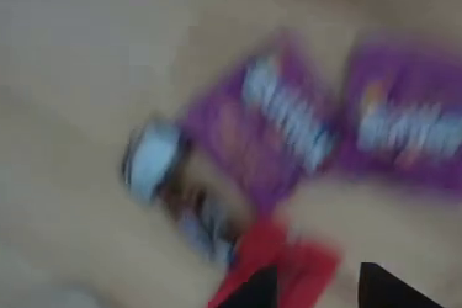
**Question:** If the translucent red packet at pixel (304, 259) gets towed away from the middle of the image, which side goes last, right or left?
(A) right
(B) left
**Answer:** (B) left

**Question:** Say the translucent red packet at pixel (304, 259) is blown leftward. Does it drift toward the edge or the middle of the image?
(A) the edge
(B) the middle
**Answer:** (B) the middle

